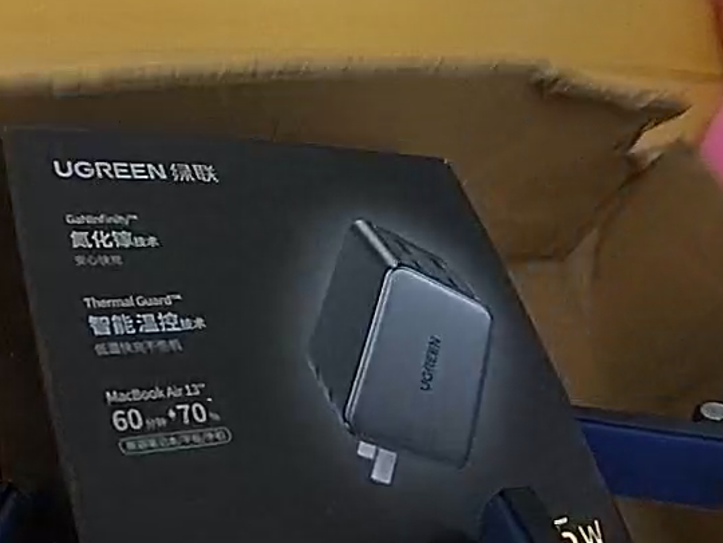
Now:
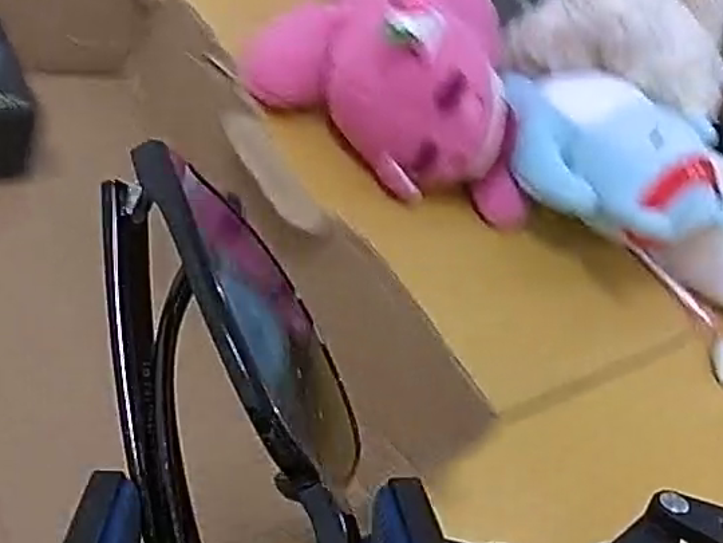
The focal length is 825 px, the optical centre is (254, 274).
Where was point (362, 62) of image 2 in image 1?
out of view
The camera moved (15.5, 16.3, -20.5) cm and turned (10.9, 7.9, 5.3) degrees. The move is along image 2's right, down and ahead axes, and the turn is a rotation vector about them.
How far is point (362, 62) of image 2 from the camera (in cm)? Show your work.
Match in image 1: out of view, so can't triangulate
Depth ≈ 52.9 cm
